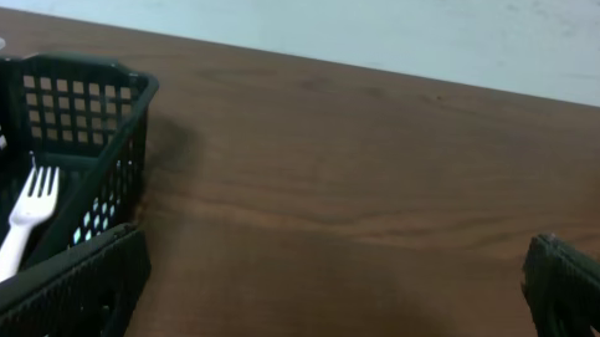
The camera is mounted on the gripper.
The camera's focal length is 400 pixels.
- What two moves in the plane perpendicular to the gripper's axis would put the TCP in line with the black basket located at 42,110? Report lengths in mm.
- 234 millimetres to the left, 59 millimetres down.
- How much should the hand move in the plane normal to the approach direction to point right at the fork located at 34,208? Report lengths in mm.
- 211 millimetres to the left, 106 millimetres down.
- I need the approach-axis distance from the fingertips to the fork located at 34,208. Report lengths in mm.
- 155 millimetres.
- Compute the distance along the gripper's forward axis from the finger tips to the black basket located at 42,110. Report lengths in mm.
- 219 millimetres.
